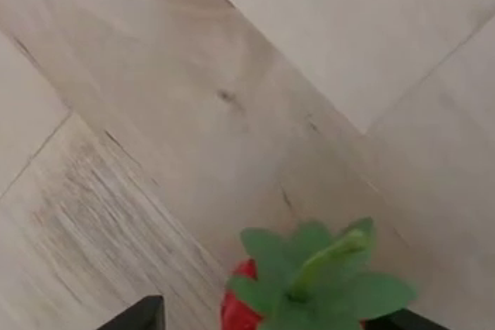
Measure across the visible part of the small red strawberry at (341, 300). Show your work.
True size ≈ 4.0 cm
Endpoints: (222, 314), (413, 292)
Apparent size = √((413 - 222)² + (314 - 292)²) = 192 px
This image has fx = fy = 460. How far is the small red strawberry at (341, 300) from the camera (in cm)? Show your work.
Depth = focal length · true size / apparent size = 460 · 4.0 / 192 = 9.6 cm
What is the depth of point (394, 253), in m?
0.11
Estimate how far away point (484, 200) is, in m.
0.11
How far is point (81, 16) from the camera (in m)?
0.12
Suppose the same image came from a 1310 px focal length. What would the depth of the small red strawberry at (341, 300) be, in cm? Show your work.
Depth = focal length · true size / apparent size = 1310 · 4.0 / 192 = 27.3 cm
